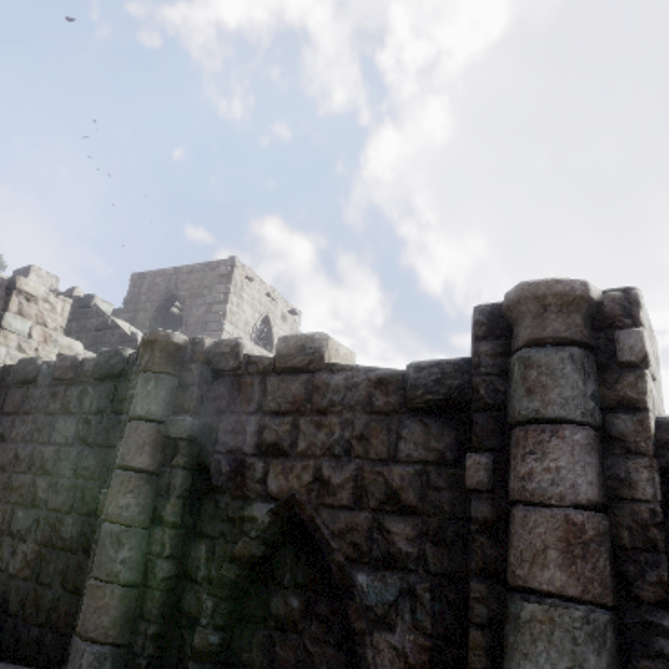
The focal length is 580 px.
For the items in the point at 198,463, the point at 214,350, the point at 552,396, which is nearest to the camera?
the point at 552,396

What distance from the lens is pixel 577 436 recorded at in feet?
15.3

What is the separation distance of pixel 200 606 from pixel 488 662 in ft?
10.1

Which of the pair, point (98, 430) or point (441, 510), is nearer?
point (441, 510)

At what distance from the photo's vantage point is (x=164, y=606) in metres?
6.31

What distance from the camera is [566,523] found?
14.4 ft

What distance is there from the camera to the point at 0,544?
27.0ft

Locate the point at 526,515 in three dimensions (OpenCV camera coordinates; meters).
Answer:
(1.36, 1.33, 4.56)

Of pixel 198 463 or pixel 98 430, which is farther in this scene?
pixel 98 430

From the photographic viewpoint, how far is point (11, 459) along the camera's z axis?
883cm

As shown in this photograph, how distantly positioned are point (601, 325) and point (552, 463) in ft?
4.11

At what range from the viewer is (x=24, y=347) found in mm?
10439

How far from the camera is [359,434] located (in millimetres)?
6019

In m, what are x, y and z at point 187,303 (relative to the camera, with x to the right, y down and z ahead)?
(-6.33, -1.30, 24.02)

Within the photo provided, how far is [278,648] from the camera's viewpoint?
5.92 metres

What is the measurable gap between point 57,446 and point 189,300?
52.9ft

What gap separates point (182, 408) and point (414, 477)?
3.00 meters

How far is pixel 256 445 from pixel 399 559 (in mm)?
2030

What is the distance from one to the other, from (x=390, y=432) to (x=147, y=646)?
3.49 meters

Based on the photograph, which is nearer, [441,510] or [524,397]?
[524,397]

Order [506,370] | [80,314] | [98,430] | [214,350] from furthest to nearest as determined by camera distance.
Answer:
[80,314] > [98,430] > [214,350] > [506,370]

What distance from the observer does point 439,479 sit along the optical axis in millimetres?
5481

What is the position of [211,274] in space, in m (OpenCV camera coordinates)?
(-5.32, -2.53, 24.05)
